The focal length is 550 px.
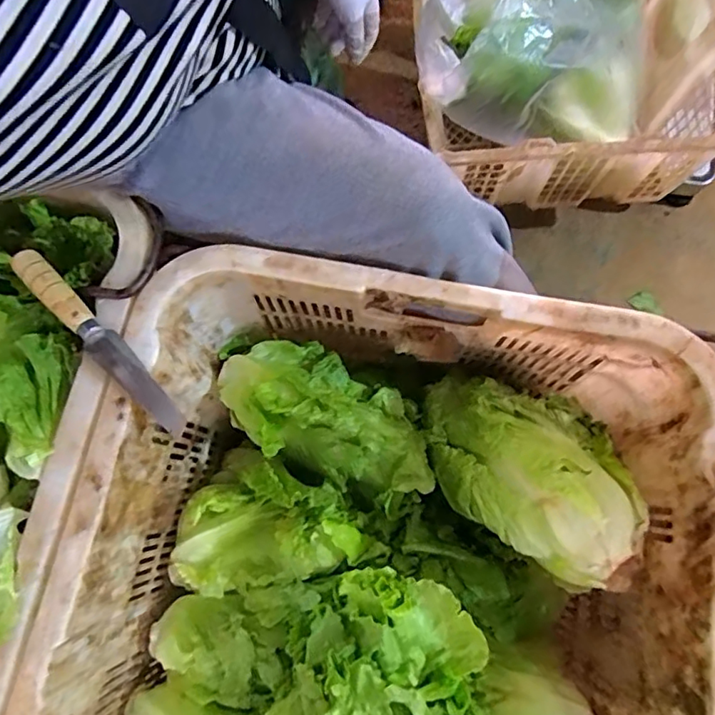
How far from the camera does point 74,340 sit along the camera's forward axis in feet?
1.549

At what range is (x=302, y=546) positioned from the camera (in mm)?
489

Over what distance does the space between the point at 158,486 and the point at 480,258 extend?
355 mm

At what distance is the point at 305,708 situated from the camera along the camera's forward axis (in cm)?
41.0

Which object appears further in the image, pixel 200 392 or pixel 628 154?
pixel 628 154

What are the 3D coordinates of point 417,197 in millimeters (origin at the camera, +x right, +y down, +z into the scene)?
(46, -123, 425)

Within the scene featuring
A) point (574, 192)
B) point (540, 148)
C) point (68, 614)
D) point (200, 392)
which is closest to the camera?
point (68, 614)

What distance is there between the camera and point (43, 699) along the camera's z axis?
389 millimetres

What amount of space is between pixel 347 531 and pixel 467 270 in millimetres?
256

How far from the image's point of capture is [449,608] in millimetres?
410

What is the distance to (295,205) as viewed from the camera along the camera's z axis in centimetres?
44.7

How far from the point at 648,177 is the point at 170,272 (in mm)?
588

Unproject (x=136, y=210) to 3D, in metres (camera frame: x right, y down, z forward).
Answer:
(-0.192, -0.128, 0.481)

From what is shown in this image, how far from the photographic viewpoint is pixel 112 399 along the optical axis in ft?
1.431

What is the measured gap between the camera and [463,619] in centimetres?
40.4

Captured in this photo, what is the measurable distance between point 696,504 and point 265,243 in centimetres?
39.6

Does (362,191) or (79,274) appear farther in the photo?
(79,274)

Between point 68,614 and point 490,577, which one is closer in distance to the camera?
point 68,614

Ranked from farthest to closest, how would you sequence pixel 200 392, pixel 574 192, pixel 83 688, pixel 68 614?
pixel 574 192, pixel 200 392, pixel 83 688, pixel 68 614

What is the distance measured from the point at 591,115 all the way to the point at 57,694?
77.2cm

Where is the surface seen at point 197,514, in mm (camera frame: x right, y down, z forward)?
(-158, 155, 546)

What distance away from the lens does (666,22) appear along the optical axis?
2.361ft

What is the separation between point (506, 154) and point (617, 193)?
20.8cm
